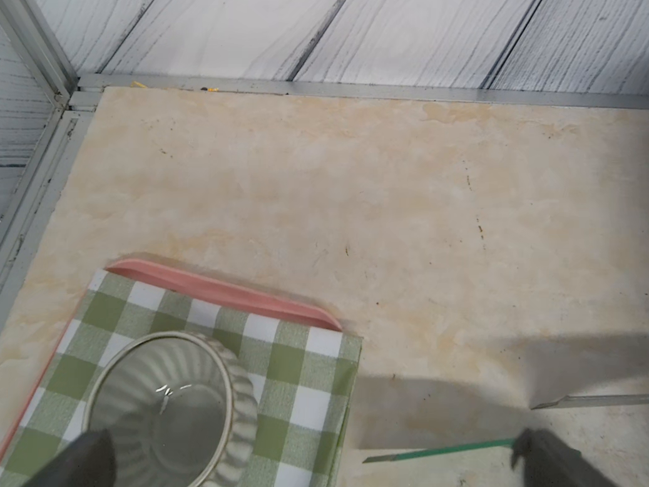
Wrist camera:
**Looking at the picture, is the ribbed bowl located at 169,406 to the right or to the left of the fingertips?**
left

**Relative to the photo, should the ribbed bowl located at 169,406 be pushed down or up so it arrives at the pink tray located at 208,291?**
up

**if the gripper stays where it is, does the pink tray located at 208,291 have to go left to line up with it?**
no

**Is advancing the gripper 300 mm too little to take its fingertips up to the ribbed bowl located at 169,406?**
no

